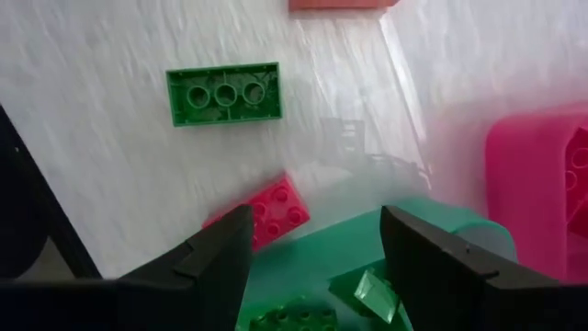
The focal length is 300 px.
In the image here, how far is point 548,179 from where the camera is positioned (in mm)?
152

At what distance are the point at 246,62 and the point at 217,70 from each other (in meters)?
0.029

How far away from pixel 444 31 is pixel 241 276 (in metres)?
0.189

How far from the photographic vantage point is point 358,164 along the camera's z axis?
8.07 inches

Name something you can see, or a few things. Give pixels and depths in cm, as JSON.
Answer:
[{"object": "teal tray", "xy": [316, 267], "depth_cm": 16.4}]

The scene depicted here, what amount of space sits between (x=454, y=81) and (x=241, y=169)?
0.153m

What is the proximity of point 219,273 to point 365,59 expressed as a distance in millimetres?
165

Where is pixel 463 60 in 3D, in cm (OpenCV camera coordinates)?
(11.0, -6.7, 19.1)

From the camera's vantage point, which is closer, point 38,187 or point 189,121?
point 189,121

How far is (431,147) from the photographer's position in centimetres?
20.3

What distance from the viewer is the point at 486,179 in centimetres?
20.8

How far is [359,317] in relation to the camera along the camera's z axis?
226 millimetres

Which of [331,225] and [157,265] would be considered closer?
[157,265]

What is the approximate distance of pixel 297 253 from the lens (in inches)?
7.51

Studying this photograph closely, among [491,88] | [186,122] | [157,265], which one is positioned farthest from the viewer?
[491,88]

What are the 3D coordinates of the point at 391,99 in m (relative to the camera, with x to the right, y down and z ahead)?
(0.065, -0.043, 0.196)

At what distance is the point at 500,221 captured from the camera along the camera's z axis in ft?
0.658

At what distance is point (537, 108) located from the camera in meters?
0.198
